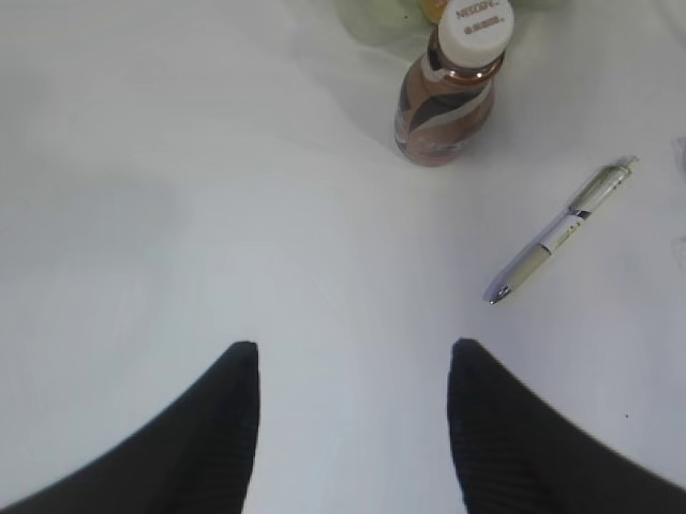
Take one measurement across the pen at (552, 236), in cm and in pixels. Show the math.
Actual size ≈ 15.0 cm
Edge pixels: (489, 302), (630, 156)
Size in pixels = sqrt((630 - 489)^2 + (302 - 156)^2) = 203 px
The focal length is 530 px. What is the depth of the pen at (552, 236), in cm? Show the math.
Distance from the camera = focal length * actual size / size in pixels = 530 * 15.0 / 203 = 39.2 cm
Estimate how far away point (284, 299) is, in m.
0.39
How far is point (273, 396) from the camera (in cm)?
37.7
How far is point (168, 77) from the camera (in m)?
0.41
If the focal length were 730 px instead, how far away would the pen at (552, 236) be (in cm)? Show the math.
Distance from the camera = focal length * actual size / size in pixels = 730 * 15.0 / 203 = 53.9 cm
